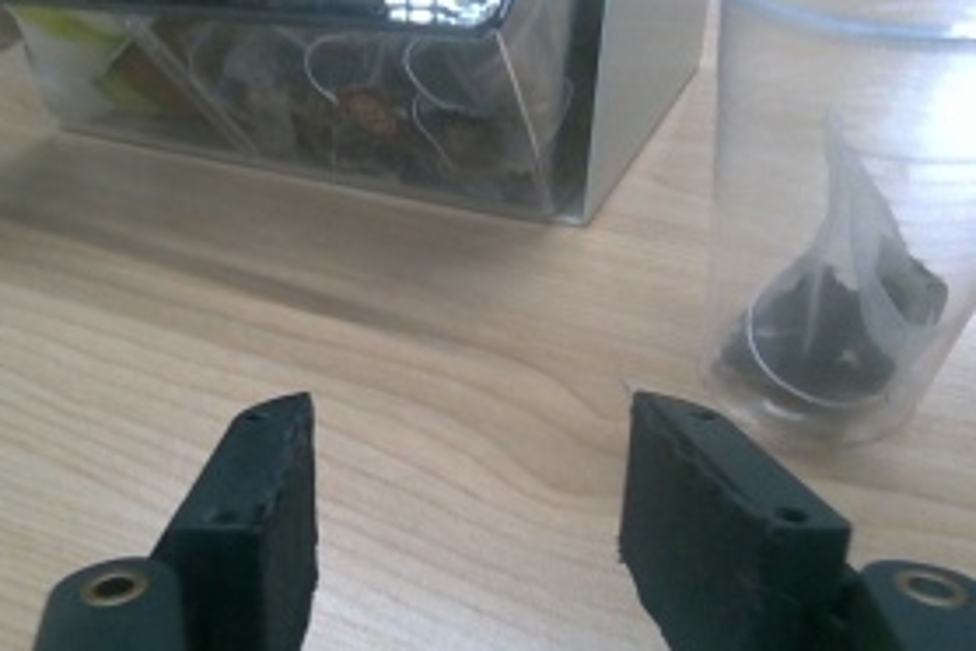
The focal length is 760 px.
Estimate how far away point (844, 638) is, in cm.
6.9
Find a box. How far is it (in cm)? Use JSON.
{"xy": [477, 99], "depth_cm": 20.1}
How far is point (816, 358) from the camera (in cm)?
15.7
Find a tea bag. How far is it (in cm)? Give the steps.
Position in the image: (837, 320)
Edges: (808, 252), (938, 312)
Apparent size = sqrt((938 - 808)^2 + (312 - 252)^2) = 143 px
Physical size ≈ 2.7 cm
Depth = focal length * physical size / apparent size = 760 * 2.7 / 143 = 14.3 cm
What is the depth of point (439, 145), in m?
0.23
